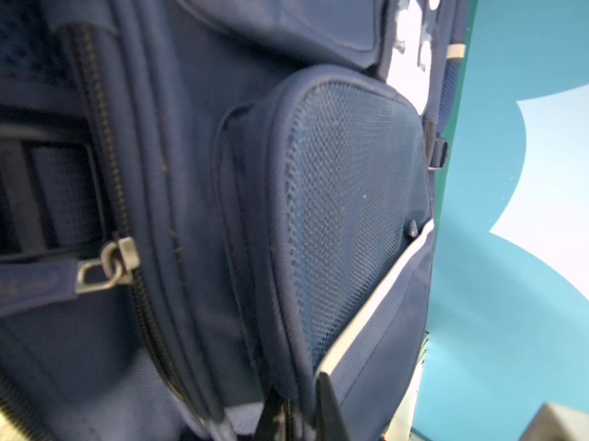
**In the camera image, with column numbers increasing rightward, does the zipper near (79, 32) have a smaller or larger column number than the gripper?**
smaller

**If the wrist turned the camera toward the zip slider near (119, 267), would it be turning left or right?**
left

**Suppose the picture is drawn on a screen starting at its bottom row. Which shows up first, the zipper near (79, 32) or the zip slider near (119, 267)?**
the zip slider

**If the image is covered over from the top downward, is the zipper near (79, 32) hidden before the zip slider near (119, 267)?**
yes

**Before grasping, the arm should get the zip slider near (119, 267) into the image centre. Should the camera yaw left or right?**
left

